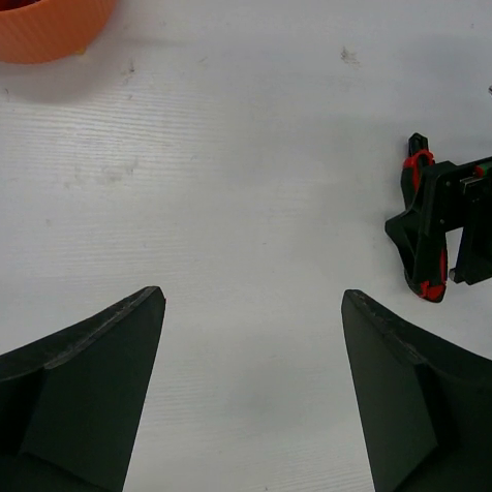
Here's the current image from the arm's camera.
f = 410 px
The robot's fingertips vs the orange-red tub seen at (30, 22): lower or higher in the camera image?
Lower.

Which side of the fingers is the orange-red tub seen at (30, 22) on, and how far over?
Left by 14.0 cm.

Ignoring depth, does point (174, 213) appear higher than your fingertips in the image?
Yes.

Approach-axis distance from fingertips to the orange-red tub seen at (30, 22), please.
~17.8 cm.

